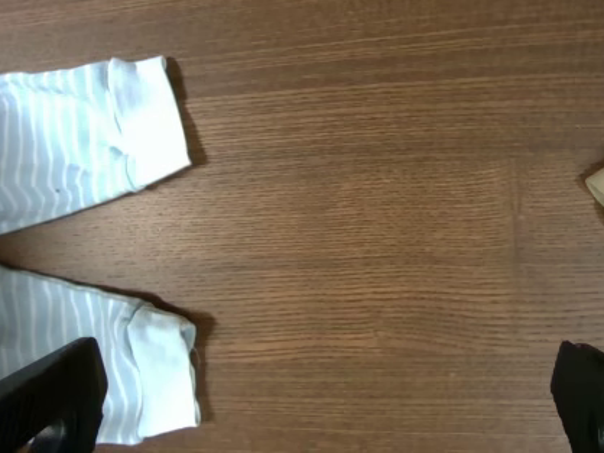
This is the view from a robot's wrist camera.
Measured end to end, the white cuff @ 139,86 is approximately 70mm.
Edge to edge, the white cuff @ 139,86 spans 36mm.
The garment @ 15,148 appears at a camera distance of 283mm.
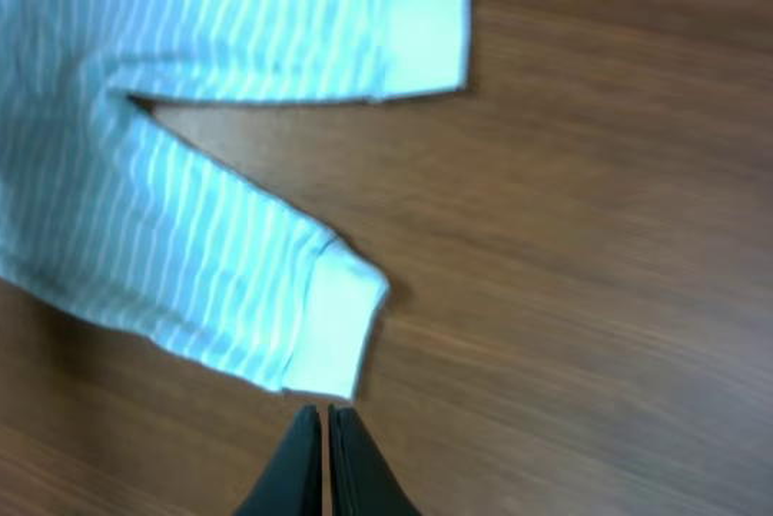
The white cuff @ 347,291 appears at a camera distance of 209mm.
